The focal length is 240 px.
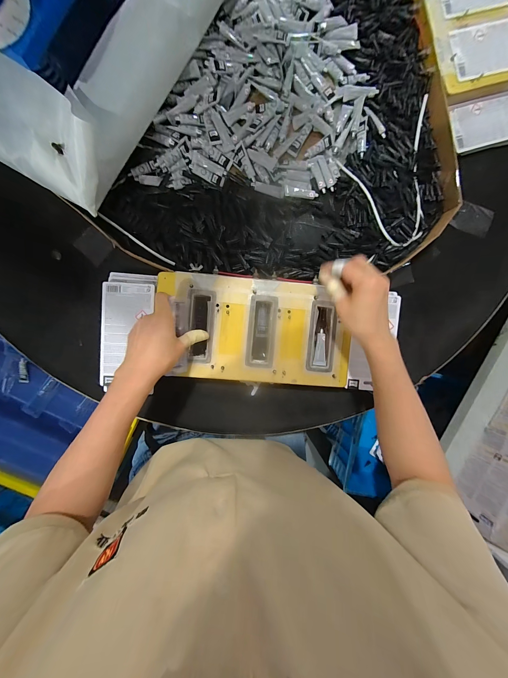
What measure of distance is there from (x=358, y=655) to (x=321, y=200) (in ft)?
1.658

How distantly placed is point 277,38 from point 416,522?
0.695 m

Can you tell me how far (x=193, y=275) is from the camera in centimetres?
37.8

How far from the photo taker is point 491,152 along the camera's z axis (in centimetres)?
43.5

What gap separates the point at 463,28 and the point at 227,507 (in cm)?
74.4

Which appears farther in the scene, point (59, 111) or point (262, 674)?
point (59, 111)

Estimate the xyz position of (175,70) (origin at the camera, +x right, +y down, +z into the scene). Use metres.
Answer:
(-0.116, -0.396, 0.355)

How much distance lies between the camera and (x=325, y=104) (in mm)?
388

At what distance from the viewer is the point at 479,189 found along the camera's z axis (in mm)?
441

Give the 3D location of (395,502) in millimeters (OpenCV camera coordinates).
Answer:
(166, 192, 287)

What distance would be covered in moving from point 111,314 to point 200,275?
0.486ft

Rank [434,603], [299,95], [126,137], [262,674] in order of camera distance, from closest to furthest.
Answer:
[262,674], [434,603], [126,137], [299,95]

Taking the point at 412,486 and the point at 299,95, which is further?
the point at 299,95

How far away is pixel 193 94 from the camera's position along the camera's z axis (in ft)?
1.219

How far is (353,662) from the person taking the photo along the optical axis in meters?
0.142

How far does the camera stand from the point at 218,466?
0.291m

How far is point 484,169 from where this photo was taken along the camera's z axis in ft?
1.437

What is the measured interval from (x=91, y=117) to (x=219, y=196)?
18.1 cm

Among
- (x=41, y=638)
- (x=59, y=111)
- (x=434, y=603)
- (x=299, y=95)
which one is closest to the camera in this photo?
(x=41, y=638)

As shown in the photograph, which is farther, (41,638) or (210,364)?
(210,364)

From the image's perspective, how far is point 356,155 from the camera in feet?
1.347

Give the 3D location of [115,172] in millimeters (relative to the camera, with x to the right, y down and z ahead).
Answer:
(-206, -247, 358)

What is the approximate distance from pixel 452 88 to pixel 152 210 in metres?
0.518
